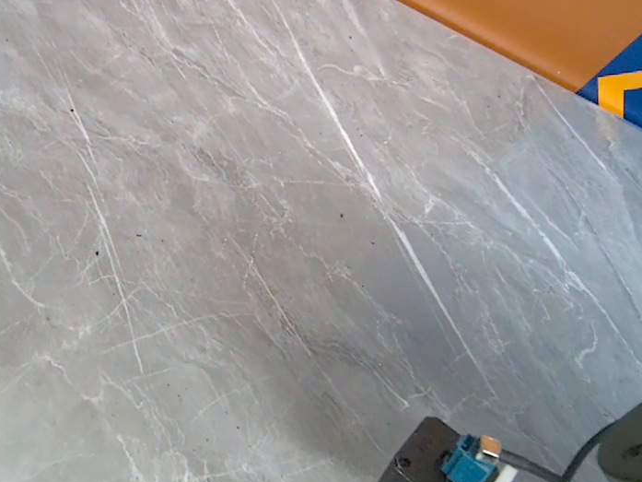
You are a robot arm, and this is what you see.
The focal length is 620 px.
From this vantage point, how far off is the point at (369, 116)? approx. 52.1 cm
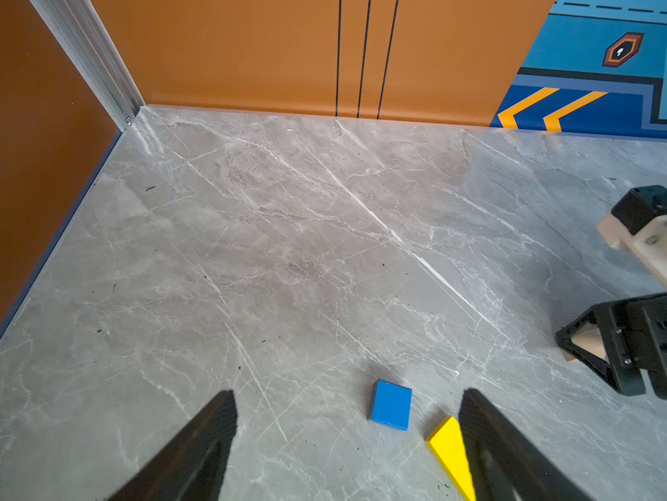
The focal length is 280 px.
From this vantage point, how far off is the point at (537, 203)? approx. 37.9 cm
